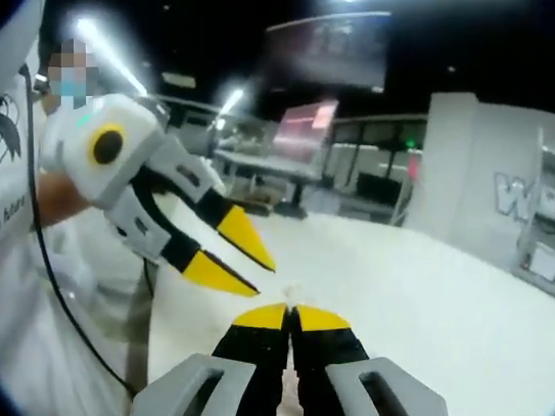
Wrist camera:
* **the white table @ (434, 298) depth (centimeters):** 26.9
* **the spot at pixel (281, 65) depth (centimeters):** 71.2
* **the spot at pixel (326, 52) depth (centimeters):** 59.0
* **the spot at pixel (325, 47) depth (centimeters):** 59.0
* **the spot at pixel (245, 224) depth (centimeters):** 13.9
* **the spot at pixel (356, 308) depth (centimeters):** 22.5
